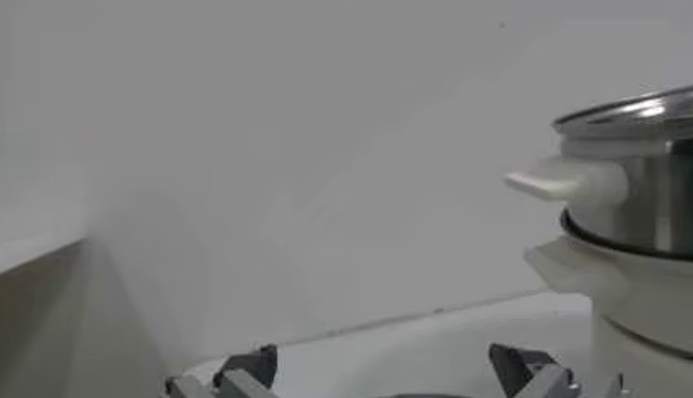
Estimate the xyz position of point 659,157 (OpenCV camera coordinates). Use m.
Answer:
(0.160, -0.021, 0.270)

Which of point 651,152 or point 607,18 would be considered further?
point 607,18

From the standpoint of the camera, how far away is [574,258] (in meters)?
0.33

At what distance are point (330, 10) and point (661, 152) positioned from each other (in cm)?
44.0

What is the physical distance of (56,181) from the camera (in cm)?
67.0

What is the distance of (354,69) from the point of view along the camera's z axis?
0.63 metres

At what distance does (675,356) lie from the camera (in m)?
0.29

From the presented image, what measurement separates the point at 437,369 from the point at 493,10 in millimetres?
401

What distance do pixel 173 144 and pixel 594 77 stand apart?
503 millimetres

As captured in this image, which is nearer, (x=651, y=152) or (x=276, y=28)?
(x=651, y=152)

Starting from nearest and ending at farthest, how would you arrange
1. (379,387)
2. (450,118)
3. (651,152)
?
1. (651,152)
2. (379,387)
3. (450,118)

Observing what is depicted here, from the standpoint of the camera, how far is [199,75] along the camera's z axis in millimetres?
642

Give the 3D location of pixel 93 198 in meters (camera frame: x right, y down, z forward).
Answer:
(-0.314, 0.000, 0.671)

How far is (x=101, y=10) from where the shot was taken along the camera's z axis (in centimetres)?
63.5

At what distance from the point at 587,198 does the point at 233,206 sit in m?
0.46

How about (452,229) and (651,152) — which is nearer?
(651,152)

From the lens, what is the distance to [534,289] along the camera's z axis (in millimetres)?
661

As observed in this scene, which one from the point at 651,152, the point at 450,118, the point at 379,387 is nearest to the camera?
the point at 651,152

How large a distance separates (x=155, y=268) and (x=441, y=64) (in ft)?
1.42

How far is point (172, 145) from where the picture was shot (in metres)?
0.66

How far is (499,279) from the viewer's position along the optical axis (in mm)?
663

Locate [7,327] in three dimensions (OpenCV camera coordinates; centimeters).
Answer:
(-44.9, 16.9, 70.5)

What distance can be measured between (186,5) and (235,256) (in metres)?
0.30
